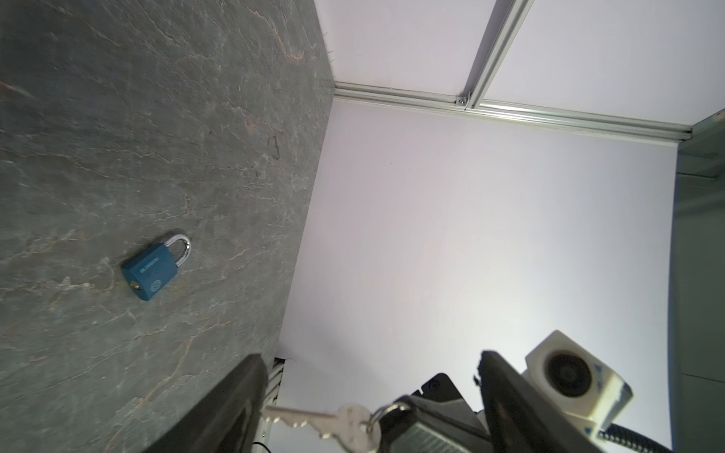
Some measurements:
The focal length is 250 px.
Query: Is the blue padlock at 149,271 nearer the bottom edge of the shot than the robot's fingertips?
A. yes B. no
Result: B
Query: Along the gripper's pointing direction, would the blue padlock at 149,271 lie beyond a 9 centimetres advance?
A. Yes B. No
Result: A
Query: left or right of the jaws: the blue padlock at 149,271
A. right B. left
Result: B
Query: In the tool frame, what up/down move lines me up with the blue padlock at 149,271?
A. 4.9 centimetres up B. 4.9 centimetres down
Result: B
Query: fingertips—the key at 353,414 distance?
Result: 1.7 centimetres.
